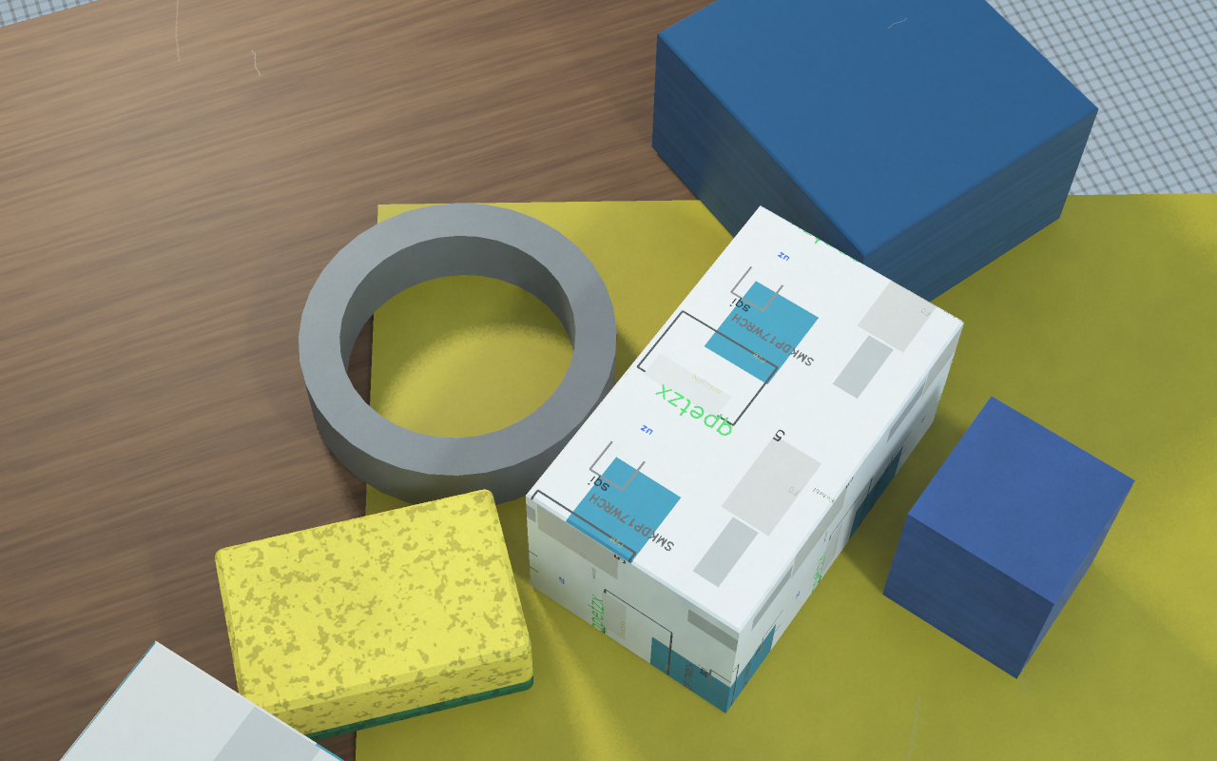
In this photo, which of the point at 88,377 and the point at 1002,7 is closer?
the point at 88,377

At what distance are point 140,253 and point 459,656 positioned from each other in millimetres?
202

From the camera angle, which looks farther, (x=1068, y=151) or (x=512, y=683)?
(x=1068, y=151)

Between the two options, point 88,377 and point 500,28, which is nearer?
point 88,377

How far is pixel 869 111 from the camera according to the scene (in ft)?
2.12

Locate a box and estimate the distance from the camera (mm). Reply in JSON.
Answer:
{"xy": [872, 127], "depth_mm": 644}

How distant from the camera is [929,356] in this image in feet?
1.97

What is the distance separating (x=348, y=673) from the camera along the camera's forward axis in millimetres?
585

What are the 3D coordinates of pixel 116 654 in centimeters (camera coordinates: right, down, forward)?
(-15.2, 8.4, 62.2)

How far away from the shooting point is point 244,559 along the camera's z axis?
60.2cm

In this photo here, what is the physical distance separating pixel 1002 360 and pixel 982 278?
0.03m

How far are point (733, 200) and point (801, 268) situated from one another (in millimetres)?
72

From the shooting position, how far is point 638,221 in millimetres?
702

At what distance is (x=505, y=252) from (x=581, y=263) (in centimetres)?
2.7

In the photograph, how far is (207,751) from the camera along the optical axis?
1.727 feet

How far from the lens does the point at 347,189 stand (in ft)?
2.33

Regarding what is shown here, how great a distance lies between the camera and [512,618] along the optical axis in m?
0.59

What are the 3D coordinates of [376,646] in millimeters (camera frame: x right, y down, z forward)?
(-68, 77, 589)
